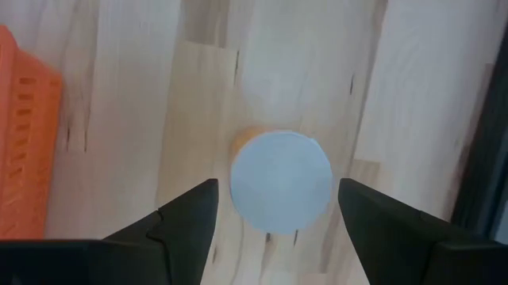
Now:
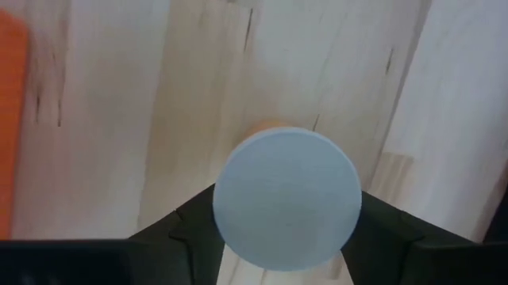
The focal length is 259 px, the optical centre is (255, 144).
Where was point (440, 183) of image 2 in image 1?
[405, 182]
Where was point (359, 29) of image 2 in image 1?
[324, 61]
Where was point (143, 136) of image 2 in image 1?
[154, 156]
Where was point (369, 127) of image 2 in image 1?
[340, 138]
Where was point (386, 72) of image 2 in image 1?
[350, 93]
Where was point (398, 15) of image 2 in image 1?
[355, 48]
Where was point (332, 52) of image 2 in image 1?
[305, 80]
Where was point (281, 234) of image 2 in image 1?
[268, 222]
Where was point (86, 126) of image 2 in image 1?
[107, 150]
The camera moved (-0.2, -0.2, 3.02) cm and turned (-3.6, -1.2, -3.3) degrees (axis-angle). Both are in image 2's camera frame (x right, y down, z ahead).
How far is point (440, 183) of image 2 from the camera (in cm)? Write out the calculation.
Same point in image 1: (405, 182)
Lens distortion: small
Corrected for the turn = (405, 182) rotated by (3.6, 1.2, 3.3) degrees = (409, 175)
Disparity in x = 409 - 440 = -31 px
Pixels from centre = 409 - 255 = 154 px
Depth = (focal length * move right - pixels from centre * move ahead) / disparity = (259 * (-0.2) - 154 * 3.02) / (-31) = (-51.8 - 465.08) / (-31) = -516.88 / (-31) = 16.7 cm
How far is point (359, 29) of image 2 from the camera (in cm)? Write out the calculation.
Same point in image 1: (324, 61)
Lens distortion: small
Corrected for the turn = (324, 61) rotated by (3.6, 1.2, 3.3) degrees = (337, 47)
Disparity in x = 337 - 359 = -22 px
Pixels from centre = 337 - 255 = 82 px
Depth = (focal length * move right - pixels from centre * move ahead) / disparity = (259 * (-0.2) - 82 * 3.02) / (-22) = (-51.8 - 247.64) / (-22) = -299.44 / (-22) = 13.6 cm
